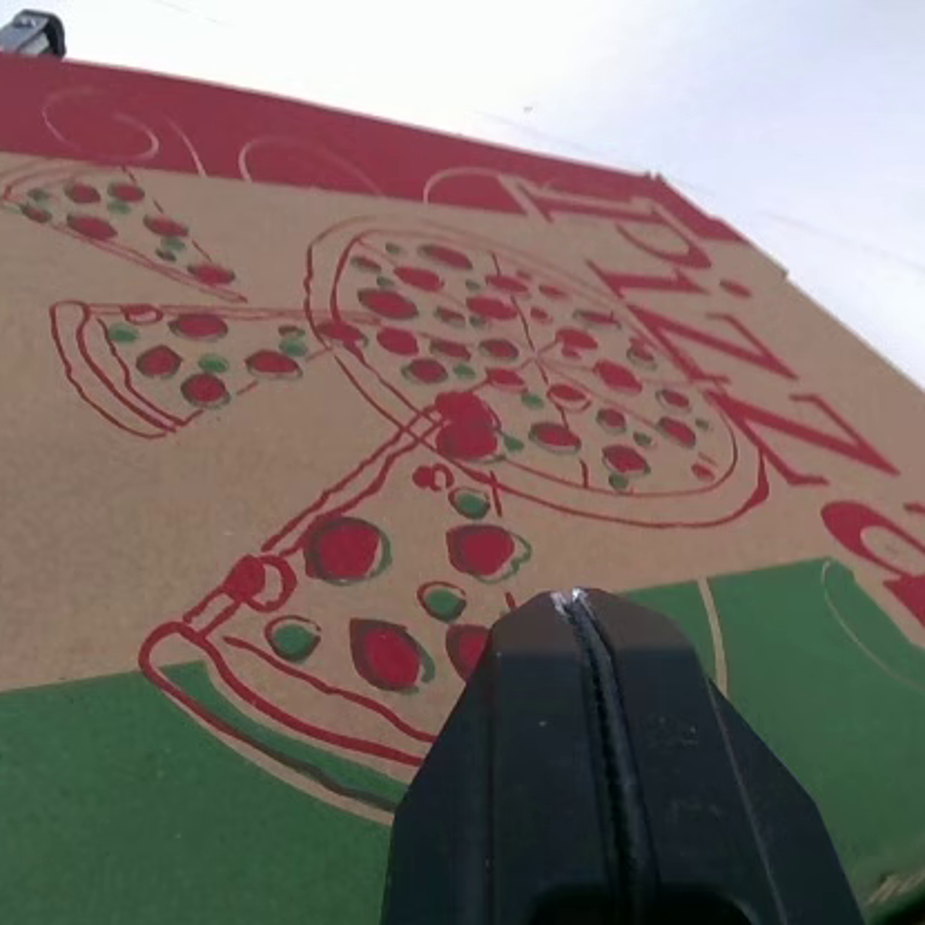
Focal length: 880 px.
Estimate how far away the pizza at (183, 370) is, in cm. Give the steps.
Actual size ≈ 3.5 cm
Opposite edges: (66, 367), (304, 374)
Size in pixels = √((304 − 66)² + (374 − 367)²) = 238 px
Depth = focal length × actual size ÷ size in pixels = 880 × 3.5 ÷ 238 = 12.9 cm
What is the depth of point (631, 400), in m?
0.17
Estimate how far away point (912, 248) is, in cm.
30.8
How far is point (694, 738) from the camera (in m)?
0.07
